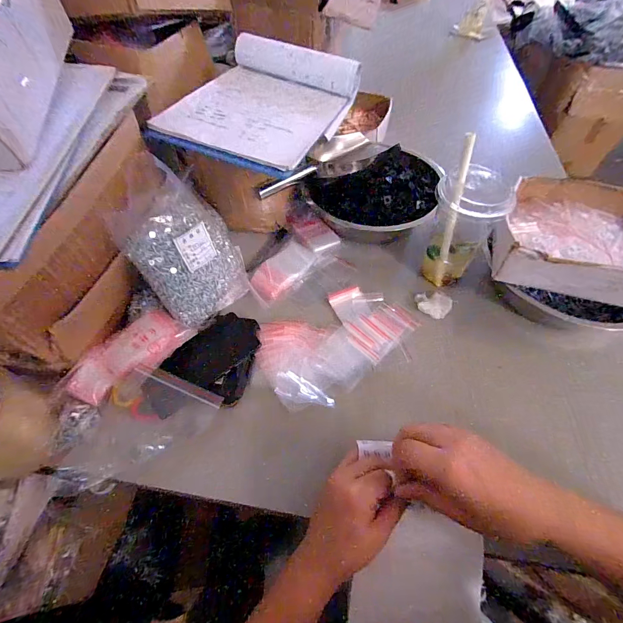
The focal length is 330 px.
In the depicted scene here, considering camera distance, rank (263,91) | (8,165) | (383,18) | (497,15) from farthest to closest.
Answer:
(497,15)
(383,18)
(263,91)
(8,165)

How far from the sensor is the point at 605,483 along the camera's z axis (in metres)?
0.36

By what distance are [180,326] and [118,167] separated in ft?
0.68

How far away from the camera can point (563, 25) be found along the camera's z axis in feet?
3.57

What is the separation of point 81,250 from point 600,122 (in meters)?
1.60

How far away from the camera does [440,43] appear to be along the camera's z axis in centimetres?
119.3

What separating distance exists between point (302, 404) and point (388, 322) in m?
0.17

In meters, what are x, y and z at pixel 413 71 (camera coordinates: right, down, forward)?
(0.382, -0.896, 1.222)

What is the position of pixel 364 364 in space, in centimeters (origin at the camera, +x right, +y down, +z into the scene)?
(7.2, 7.1, 44.4)

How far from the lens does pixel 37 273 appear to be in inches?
12.29

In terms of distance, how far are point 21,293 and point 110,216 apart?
12.9 cm

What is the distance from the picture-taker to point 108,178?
1.237 ft

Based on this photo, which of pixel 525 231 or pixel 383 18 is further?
pixel 383 18

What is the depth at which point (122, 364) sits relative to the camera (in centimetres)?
41.0

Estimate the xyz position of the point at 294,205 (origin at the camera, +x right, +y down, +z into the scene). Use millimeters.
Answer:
(-29, -184, 565)

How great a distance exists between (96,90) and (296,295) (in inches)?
14.27

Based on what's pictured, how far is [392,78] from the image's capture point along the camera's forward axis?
4.092 feet

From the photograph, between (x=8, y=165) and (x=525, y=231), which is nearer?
(x=8, y=165)

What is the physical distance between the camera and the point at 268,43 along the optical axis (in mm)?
552

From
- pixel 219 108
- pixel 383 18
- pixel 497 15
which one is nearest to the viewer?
pixel 219 108

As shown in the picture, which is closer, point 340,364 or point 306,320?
point 340,364

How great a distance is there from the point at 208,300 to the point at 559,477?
18.54 inches

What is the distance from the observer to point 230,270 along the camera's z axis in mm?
475
